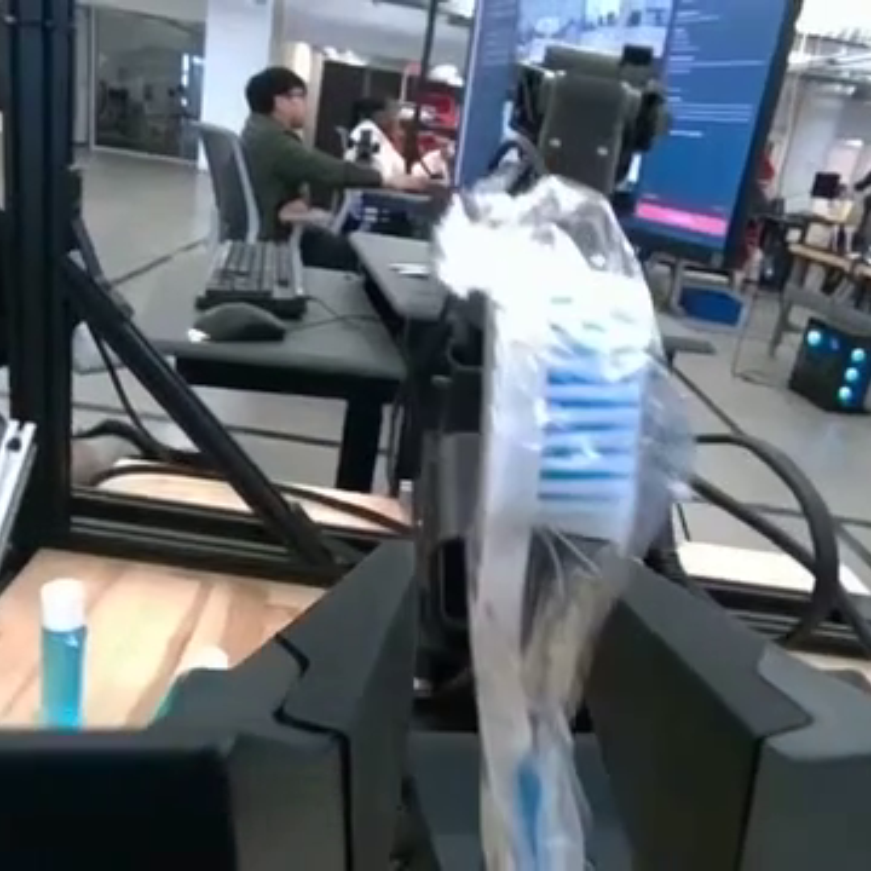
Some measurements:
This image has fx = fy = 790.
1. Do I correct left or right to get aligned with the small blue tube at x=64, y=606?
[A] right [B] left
B
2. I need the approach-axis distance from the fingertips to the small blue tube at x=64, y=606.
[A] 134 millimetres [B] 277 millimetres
B
